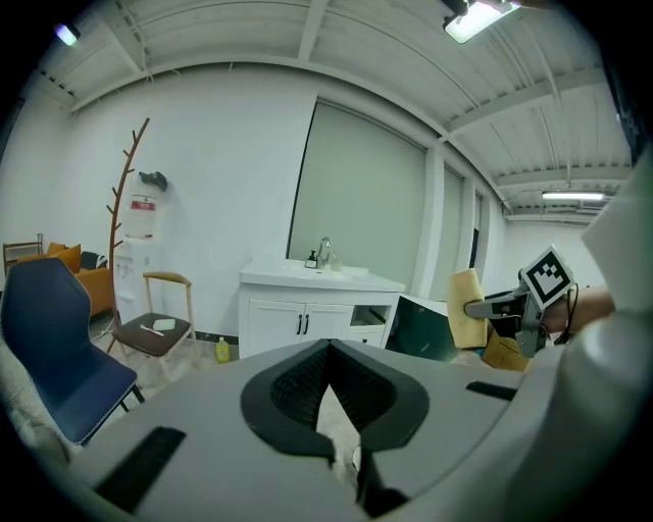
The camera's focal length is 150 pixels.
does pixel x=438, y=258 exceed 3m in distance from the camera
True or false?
false
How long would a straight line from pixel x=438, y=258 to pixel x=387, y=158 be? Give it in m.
1.55m
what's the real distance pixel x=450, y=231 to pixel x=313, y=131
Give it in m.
2.35m
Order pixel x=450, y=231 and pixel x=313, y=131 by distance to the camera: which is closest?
pixel x=313, y=131
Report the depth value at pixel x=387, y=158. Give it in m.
1.54m
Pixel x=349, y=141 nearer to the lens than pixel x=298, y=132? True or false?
false
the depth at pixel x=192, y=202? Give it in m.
0.94m
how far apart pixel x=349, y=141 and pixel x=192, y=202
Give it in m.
1.59m
